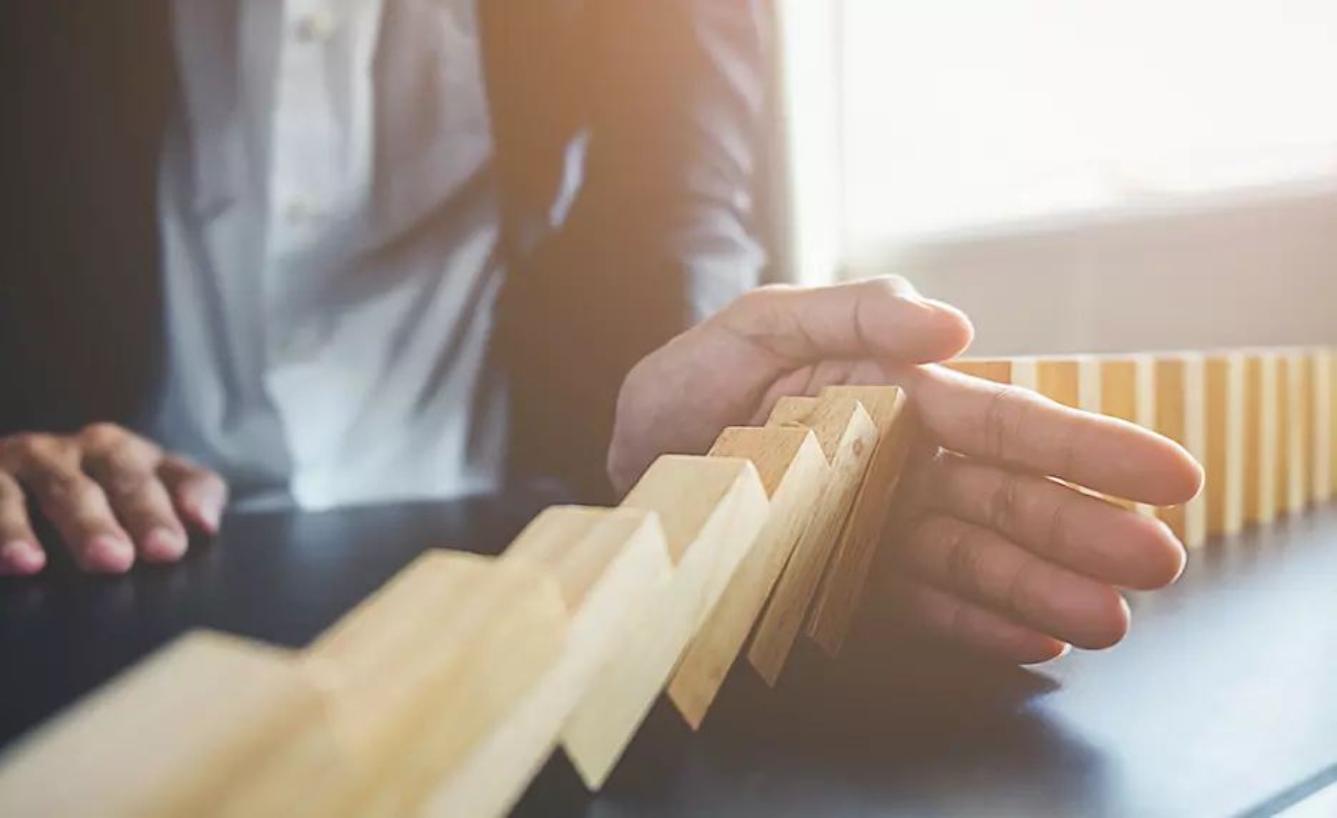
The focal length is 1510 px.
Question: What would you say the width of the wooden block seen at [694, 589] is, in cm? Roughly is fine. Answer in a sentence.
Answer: It's about 3 centimeters across.

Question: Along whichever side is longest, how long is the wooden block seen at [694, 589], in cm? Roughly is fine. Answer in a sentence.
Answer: It comes to about 7 centimeters.

